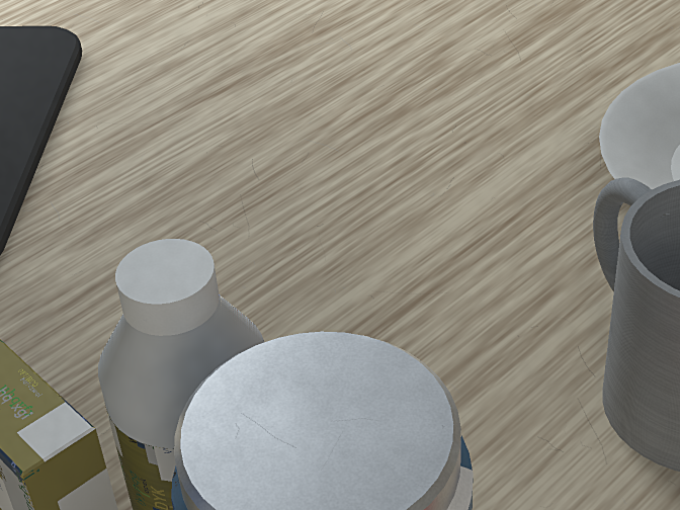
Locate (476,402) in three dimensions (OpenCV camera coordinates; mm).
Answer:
(54, 59, 497)

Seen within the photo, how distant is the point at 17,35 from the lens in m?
0.719

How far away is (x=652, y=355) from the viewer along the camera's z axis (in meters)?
0.439

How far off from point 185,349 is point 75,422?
4.9 centimetres

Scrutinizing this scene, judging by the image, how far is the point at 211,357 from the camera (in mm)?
381

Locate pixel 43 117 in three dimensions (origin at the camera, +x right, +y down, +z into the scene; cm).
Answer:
(-15.5, -7.2, 65.2)

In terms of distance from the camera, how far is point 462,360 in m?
0.514

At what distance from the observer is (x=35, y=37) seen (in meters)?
0.716

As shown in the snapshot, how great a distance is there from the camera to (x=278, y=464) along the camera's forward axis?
31.9 cm

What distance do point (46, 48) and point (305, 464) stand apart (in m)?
0.452

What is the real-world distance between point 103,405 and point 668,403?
222 millimetres

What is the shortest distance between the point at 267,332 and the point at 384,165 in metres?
0.128

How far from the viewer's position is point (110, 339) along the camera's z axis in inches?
15.62

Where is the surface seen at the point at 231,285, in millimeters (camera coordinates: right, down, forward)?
(-49, 14, 558)

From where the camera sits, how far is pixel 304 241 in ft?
1.899

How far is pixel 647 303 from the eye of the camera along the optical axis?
42.8 centimetres

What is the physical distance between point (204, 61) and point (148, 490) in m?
0.350
